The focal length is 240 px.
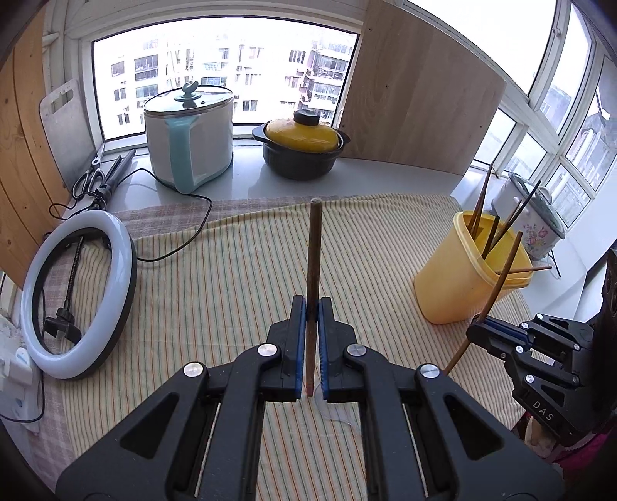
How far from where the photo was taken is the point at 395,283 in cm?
34.1

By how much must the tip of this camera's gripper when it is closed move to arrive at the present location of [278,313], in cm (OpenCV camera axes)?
(-3.7, 4.9, 14.5)

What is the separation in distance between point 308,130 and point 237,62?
0.841 feet

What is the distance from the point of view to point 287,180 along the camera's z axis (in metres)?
0.453

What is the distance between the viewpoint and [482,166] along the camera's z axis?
855 mm

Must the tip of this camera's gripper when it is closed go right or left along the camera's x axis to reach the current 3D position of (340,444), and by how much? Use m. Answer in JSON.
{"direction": "right", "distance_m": 0.033}

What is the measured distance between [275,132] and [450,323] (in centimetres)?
44.3

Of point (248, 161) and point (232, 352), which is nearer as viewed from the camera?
point (232, 352)

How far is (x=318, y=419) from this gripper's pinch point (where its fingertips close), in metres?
0.170

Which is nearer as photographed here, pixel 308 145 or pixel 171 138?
pixel 171 138

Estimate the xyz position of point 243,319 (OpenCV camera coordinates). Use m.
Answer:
(-0.077, 0.089, 0.261)

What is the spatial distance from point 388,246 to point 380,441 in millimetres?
368

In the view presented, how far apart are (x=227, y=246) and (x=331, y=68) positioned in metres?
0.484

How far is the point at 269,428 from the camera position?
187 millimetres

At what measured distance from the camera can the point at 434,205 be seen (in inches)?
19.89

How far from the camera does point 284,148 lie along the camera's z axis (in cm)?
38.7

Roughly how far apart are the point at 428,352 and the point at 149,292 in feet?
1.246

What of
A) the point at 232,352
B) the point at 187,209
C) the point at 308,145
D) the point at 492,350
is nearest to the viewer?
the point at 492,350

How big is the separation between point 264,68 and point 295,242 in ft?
1.368

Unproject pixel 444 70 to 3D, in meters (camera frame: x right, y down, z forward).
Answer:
(0.342, -0.440, 0.408)

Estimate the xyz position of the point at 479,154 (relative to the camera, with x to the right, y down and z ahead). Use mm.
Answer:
(791, -414, 840)

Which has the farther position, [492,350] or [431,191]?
[431,191]

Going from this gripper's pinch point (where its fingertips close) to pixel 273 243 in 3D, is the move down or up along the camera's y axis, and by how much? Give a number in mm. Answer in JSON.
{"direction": "up", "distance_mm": 35}

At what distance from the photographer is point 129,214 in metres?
0.316

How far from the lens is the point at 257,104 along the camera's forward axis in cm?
50.0

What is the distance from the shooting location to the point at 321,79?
484 millimetres

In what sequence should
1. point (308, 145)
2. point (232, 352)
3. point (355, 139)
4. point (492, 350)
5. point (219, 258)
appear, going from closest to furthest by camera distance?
point (492, 350) < point (232, 352) < point (219, 258) < point (308, 145) < point (355, 139)
